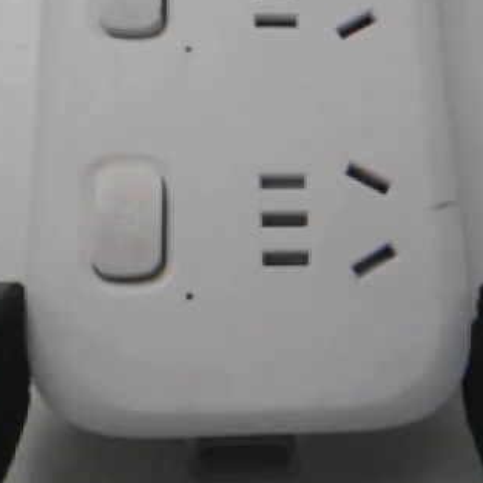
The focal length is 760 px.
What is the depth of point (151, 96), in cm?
13.0
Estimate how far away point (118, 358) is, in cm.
11.6
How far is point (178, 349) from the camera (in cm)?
11.7
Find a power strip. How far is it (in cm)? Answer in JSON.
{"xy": [250, 341], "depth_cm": 11.8}
